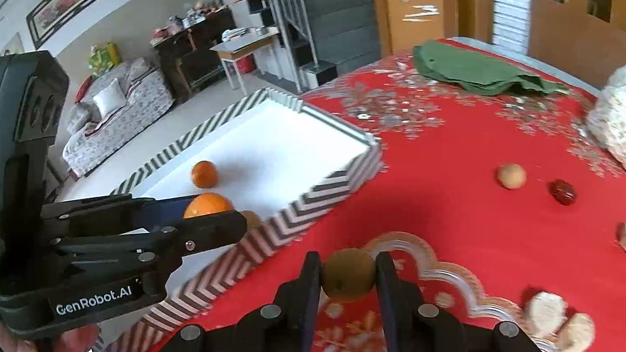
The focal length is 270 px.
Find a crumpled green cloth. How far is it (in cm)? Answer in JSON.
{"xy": [479, 70], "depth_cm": 33.5}
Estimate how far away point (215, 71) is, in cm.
275.4
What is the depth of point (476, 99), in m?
0.32
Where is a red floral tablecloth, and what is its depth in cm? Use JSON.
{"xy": [449, 188], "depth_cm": 22.7}
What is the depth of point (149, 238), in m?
0.09
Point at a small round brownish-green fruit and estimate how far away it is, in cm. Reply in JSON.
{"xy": [348, 275], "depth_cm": 10.9}
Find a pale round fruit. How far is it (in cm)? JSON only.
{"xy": [510, 175], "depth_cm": 20.2}
